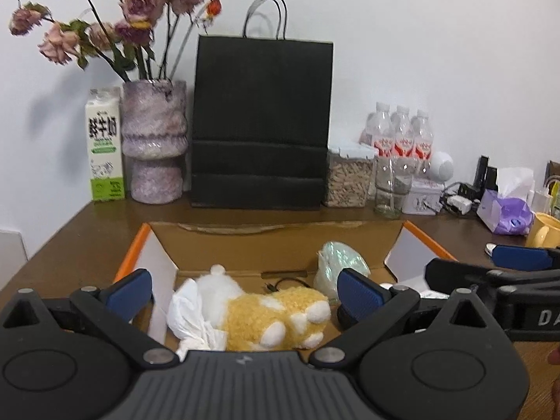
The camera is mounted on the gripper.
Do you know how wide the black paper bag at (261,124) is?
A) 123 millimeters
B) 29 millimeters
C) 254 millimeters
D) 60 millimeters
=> C
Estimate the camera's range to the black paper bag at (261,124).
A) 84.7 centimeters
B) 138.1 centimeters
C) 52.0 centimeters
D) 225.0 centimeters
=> C
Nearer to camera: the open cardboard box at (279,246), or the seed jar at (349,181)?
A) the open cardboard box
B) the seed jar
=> A
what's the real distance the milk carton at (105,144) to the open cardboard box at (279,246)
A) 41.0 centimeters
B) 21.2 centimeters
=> A
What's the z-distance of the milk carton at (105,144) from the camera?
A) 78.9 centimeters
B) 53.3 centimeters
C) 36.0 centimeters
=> B
